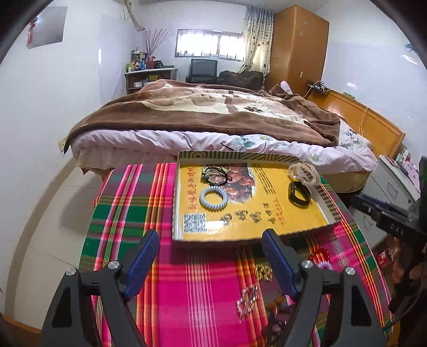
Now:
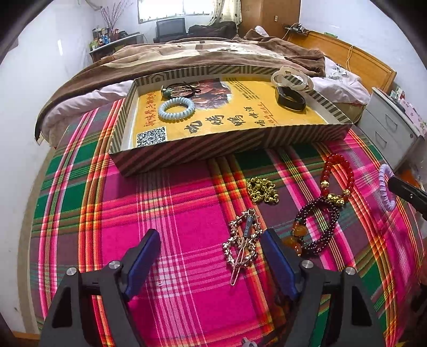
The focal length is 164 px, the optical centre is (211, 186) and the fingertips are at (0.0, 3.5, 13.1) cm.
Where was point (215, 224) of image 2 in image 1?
[233, 291]
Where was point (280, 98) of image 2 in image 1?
[291, 195]
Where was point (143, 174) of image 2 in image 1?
[190, 250]
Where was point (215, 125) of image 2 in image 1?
[241, 220]
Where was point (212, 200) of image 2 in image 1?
[233, 276]
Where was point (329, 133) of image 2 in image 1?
[320, 230]
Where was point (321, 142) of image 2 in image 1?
[312, 235]
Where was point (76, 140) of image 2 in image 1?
[124, 195]
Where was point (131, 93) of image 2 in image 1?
[177, 168]
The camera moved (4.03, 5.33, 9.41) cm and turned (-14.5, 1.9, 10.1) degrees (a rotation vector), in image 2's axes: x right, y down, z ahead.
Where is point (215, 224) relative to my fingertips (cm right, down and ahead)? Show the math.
Match in image 1: (233, 291)
Lens distortion: too large to triangulate
Depth by eye ≈ 12.8 cm
Right of the camera = (x - centre x) · depth / focal length = (215 - 211) · 12.8 / 164 = 0.3 cm
Down from the camera = (y - centre y) · depth / focal length = (224 - 186) · 12.8 / 164 = 3.0 cm
From the fingertips = (right, down, depth) - fingertips = (0.3, 3.0, 12.8) - (0.0, 3.5, 13.1) = (0.3, -0.5, -0.3) cm
Between the fingers? yes
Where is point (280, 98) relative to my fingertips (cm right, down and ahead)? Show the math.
Match in image 1: (291, 195)
Lens distortion: too large to triangulate
Depth by eye ≈ 22.5 cm
Right of the camera ≈ 11.4 cm
Down from the camera ≈ -14.6 cm
From the fingertips = (right, down, depth) - fingertips = (11.4, -14.6, 22.5) - (0.0, 3.5, 13.1) = (11.4, -18.1, 9.4) cm
Between the fingers? no
